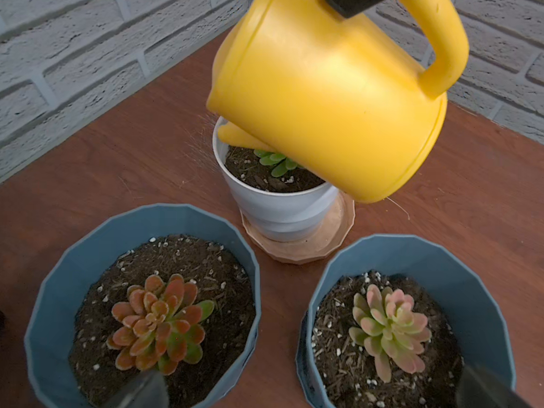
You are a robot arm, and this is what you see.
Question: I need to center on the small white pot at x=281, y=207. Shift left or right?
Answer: left

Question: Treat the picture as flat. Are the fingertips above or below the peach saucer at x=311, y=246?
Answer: below

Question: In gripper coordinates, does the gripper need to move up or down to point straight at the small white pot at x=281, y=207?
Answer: down

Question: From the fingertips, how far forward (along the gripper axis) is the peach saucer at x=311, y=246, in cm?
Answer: 24.4

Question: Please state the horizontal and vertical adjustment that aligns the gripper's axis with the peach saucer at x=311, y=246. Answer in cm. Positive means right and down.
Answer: -0.4, 12.3

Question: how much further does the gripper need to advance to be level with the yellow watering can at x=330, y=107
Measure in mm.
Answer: 105

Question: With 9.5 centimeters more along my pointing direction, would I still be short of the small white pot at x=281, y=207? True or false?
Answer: true

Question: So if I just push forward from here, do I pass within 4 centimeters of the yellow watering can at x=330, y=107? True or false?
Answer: false

